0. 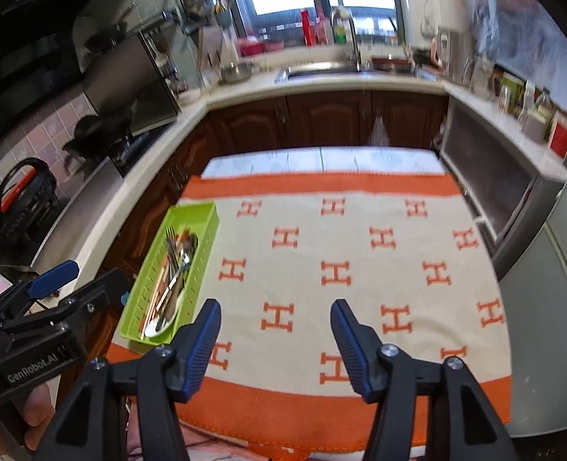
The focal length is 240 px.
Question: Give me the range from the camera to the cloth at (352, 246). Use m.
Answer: 0.395

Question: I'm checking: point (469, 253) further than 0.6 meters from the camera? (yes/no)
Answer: no

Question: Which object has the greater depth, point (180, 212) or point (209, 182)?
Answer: point (209, 182)

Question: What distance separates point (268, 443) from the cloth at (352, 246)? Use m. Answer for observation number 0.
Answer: 0.332

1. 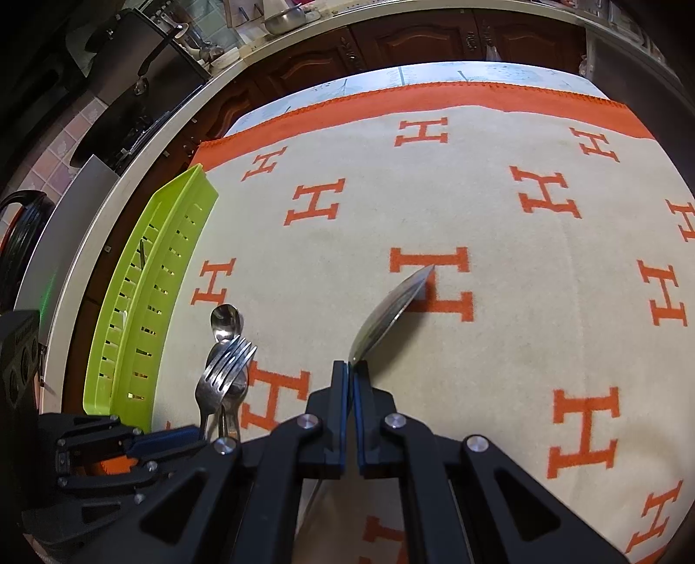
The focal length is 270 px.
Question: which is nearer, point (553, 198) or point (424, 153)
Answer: point (553, 198)

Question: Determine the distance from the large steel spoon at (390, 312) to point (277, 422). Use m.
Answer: 0.090

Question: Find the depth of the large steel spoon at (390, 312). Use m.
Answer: 0.120

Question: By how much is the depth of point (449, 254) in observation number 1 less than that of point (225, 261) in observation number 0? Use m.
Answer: 0.278

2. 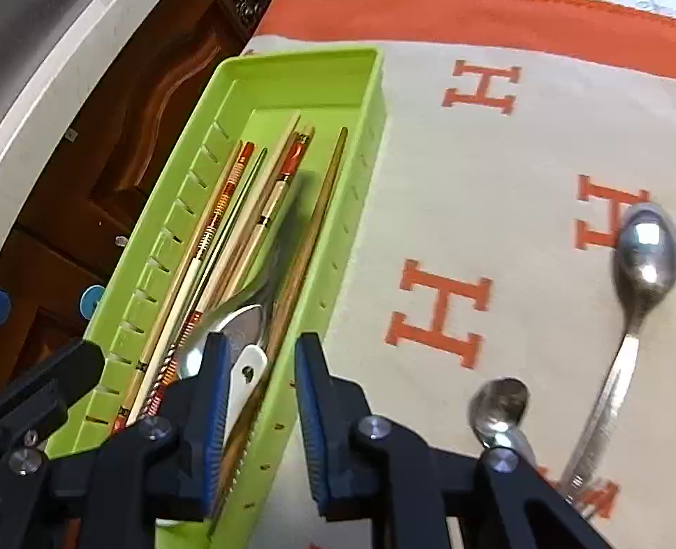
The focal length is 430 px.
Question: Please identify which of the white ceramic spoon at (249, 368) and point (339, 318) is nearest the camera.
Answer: white ceramic spoon at (249, 368)

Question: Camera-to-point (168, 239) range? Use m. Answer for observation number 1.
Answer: 0.212

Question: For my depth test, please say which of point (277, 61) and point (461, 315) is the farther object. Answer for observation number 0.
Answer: point (277, 61)

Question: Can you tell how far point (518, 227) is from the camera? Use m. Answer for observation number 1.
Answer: 0.133

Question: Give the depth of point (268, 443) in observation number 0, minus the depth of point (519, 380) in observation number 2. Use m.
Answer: 0.032

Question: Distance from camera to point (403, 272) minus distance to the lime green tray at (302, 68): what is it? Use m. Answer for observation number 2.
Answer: -0.033

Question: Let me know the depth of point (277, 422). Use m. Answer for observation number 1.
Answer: 0.138

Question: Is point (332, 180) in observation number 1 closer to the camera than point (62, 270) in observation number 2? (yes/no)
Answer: yes

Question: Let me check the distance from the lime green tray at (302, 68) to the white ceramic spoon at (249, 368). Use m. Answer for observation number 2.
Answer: 0.190

